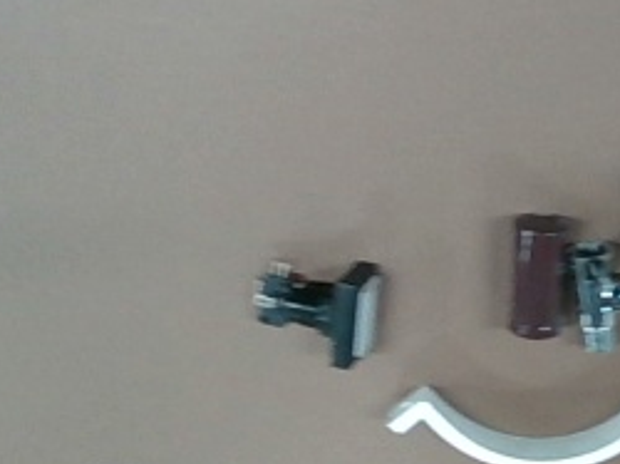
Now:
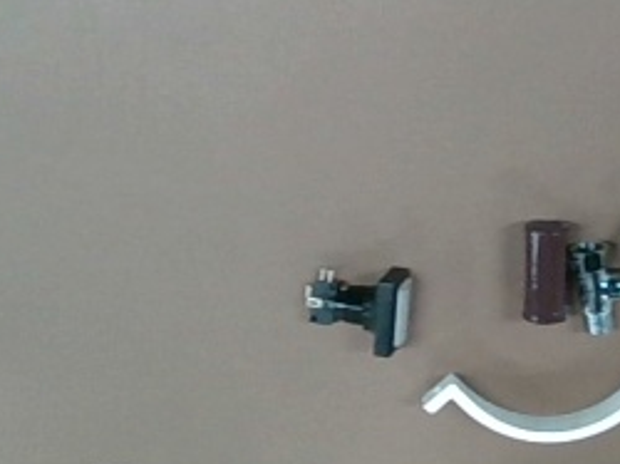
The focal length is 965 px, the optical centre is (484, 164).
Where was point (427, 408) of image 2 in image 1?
[394, 427]
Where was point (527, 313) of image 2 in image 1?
[514, 324]
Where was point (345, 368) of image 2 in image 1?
[301, 377]
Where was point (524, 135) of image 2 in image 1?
[517, 113]
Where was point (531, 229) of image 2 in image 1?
[522, 225]
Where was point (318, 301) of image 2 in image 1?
[269, 299]
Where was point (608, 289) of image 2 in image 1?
[611, 299]
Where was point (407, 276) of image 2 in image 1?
[374, 274]
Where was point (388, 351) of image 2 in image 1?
[347, 361]
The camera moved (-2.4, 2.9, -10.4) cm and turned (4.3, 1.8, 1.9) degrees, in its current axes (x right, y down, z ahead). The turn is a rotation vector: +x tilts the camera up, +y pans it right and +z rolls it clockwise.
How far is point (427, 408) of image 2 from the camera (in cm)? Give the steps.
In image 1: (394, 427)
Lens distortion: small
Without the rotation = (394, 427) rotated by (-4.3, -1.8, -1.9) degrees = (371, 511)
Disparity in y = 511 − 408 = 103 px
Pixels from centre = 511 − 164 = 347 px
Depth = (focal length × move down − pixels from centre × move ahead) / disparity = (965 × 2.9 − 347 × (-10.4)) / 103 = (2798.5 − (-3608.8)) / 103 = 6407.3 / 103 = 62.2 cm
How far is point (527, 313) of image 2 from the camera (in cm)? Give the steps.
In image 1: (514, 324)
Lens distortion: small
Without the rotation = (514, 324) rotated by (-4.3, -1.8, -1.9) degrees = (490, 399)
Disparity in y = 399 − 313 = 86 px
Pixels from centre = 399 − 164 = 235 px
Depth = (focal length × move down − pixels from centre × move ahead) / disparity = (965 × 2.9 − 235 × (-10.4)) / 86 = (2798.5 − (-2444)) / 86 = 5242.5 / 86 = 61.0 cm
